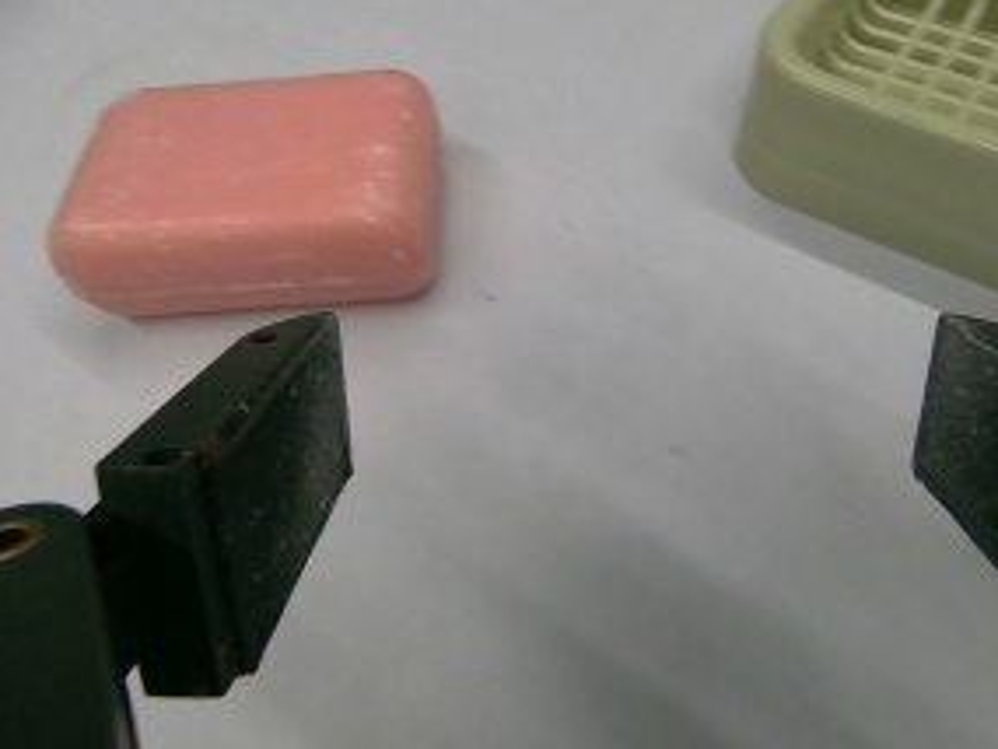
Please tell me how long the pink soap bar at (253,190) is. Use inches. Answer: Somewhere around 3.0 inches.
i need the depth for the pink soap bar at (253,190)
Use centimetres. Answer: About 15.4 centimetres.
